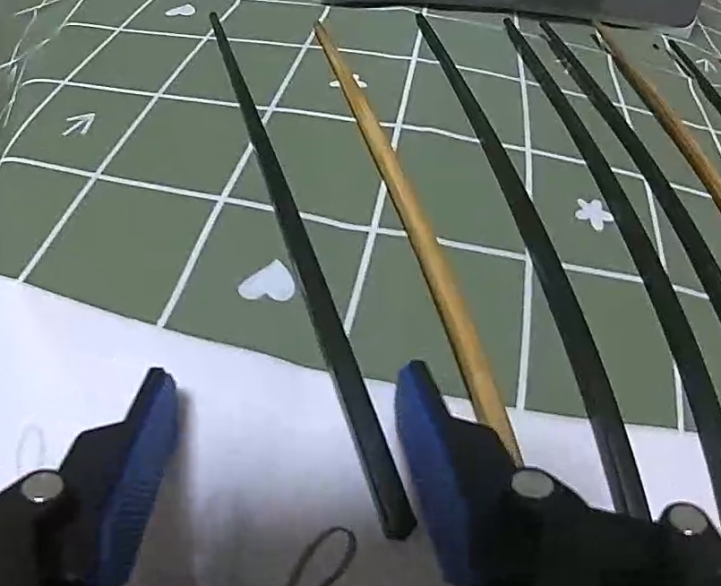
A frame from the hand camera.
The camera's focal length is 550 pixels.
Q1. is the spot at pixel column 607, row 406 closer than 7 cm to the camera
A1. no

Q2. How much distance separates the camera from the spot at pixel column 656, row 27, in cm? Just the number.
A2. 26.6

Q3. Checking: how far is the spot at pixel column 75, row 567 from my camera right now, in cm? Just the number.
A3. 6.2

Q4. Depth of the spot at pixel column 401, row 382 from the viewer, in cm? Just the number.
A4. 12.5

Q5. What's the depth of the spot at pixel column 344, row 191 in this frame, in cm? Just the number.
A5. 17.3

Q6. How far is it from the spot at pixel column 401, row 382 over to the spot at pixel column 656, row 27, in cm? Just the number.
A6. 28.0

